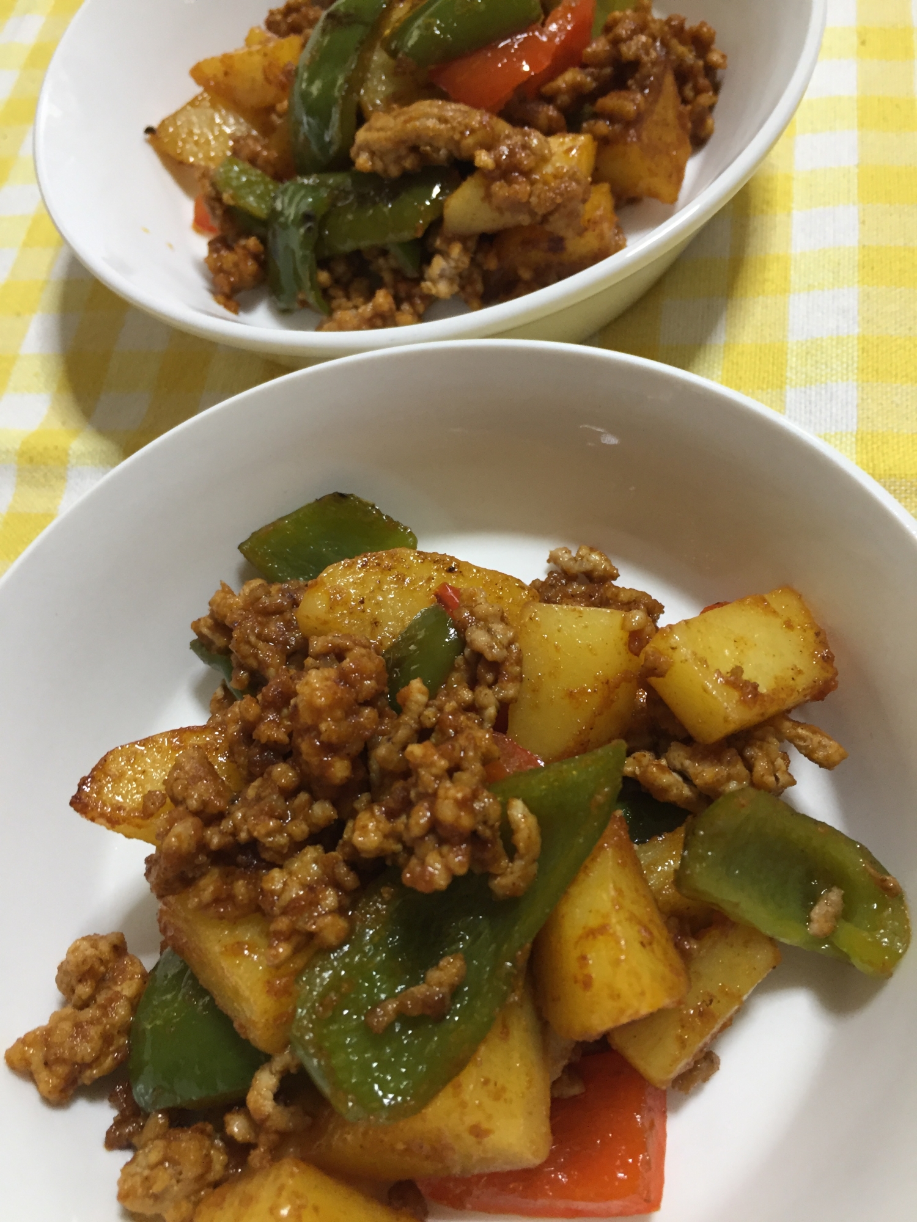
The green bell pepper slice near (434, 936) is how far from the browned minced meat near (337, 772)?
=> About 2.5cm.
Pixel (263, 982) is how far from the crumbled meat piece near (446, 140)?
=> About 15.1cm.
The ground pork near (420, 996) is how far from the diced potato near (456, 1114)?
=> About 1.5cm.
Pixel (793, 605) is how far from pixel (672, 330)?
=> About 8.0cm.
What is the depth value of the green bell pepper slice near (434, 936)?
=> About 16.0cm.
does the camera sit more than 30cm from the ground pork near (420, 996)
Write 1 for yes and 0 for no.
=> 0
